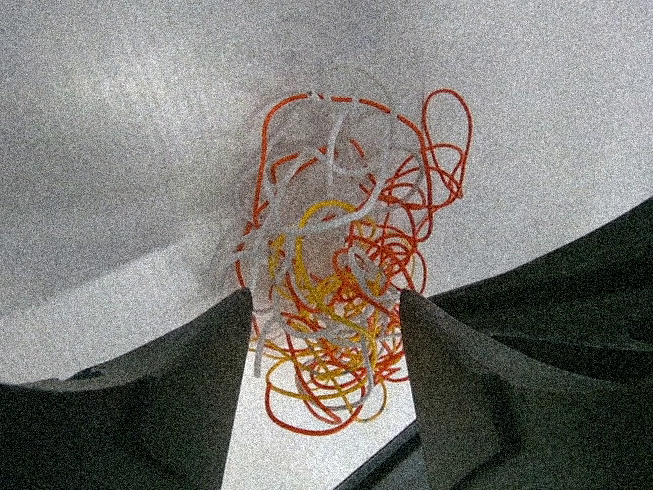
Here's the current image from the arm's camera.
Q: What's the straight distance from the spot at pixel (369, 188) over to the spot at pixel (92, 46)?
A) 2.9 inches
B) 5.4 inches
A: B
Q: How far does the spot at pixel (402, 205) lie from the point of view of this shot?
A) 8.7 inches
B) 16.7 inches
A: A
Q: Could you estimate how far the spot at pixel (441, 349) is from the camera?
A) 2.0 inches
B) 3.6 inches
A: B
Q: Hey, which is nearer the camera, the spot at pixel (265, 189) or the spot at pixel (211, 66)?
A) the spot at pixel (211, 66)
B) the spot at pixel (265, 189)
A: A
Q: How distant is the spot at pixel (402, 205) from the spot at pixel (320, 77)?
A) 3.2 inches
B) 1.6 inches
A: A
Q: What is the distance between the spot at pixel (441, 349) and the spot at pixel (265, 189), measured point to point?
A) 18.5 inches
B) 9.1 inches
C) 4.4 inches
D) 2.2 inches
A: C
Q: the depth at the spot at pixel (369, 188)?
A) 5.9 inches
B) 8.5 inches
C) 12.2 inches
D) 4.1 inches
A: B
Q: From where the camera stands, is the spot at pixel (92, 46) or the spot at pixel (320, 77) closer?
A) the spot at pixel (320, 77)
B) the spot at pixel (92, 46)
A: B
